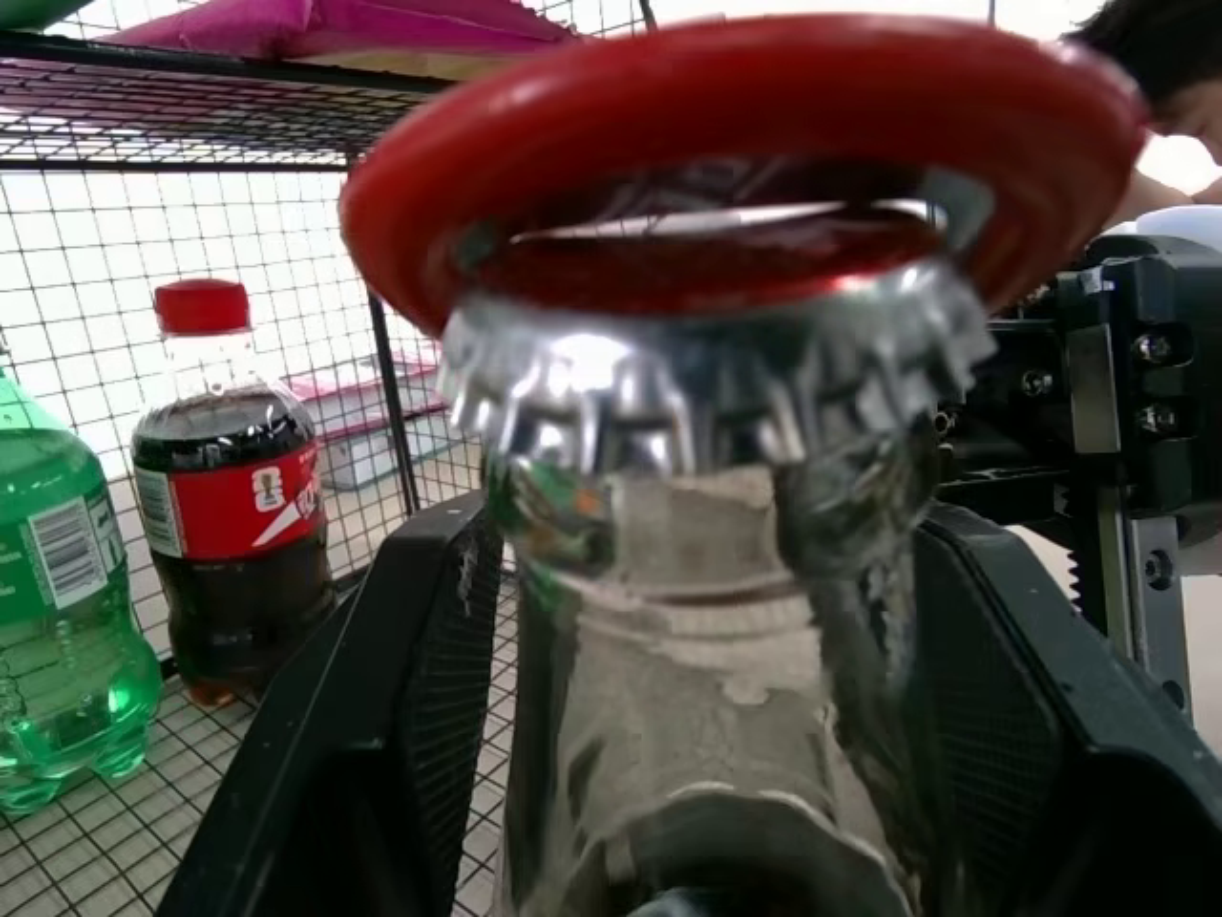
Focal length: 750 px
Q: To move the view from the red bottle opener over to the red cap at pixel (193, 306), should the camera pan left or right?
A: left
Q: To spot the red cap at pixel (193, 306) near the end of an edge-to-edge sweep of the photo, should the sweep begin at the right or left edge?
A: right
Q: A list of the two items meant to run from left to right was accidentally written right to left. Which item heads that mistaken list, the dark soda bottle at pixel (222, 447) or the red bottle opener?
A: the red bottle opener
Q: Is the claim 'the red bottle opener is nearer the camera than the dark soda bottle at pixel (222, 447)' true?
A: yes
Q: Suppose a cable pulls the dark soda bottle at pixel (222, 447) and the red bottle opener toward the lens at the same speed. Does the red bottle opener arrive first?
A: yes
